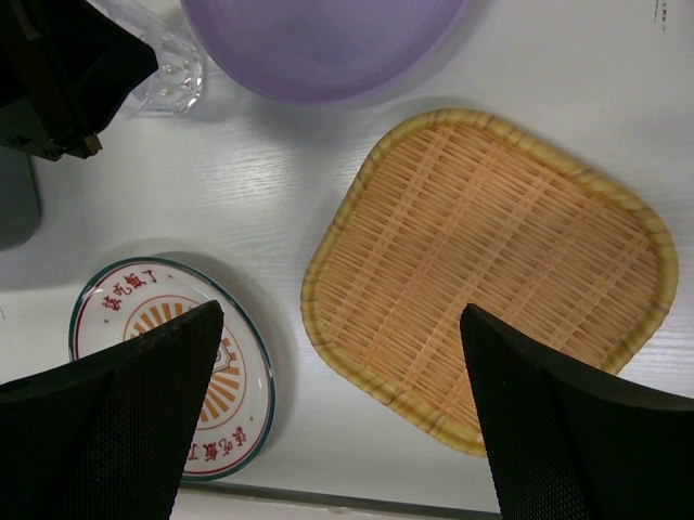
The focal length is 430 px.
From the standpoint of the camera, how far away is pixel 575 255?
10.03 inches

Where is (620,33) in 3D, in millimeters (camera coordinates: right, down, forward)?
(148, -125, 236)

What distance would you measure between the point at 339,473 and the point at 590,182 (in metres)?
0.287

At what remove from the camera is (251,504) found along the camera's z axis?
36.9cm

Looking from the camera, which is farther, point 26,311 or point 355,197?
point 26,311

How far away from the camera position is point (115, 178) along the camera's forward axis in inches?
13.63

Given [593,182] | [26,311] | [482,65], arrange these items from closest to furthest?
[593,182] → [482,65] → [26,311]

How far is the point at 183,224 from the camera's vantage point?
0.338m

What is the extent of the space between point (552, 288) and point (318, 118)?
19.0 centimetres

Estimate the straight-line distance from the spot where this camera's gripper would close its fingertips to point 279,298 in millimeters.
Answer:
189

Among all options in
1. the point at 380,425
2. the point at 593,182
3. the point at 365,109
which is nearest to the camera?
the point at 593,182

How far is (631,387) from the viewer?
0.257ft

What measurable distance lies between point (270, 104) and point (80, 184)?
188mm

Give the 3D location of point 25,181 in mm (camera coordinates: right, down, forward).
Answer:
(-279, -64, 355)

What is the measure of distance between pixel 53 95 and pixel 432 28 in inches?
7.83

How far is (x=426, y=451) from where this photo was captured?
0.323m

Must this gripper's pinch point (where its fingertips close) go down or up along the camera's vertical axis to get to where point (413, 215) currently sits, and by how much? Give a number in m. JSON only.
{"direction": "up", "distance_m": 0.046}

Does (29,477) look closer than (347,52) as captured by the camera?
Yes

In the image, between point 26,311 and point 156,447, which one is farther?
point 26,311

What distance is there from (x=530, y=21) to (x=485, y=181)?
9.6cm

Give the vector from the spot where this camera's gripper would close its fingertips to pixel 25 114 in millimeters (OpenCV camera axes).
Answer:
(-121, -74, 12)

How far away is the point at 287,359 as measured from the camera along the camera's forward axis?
1.112ft

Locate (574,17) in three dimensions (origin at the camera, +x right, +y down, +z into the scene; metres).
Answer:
(0.124, -0.136, 0.240)

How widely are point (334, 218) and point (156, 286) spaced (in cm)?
17.0

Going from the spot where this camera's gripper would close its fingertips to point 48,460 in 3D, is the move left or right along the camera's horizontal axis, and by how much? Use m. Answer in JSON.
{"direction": "left", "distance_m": 0.042}

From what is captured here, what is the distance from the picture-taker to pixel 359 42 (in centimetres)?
27.1

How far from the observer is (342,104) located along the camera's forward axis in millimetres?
285
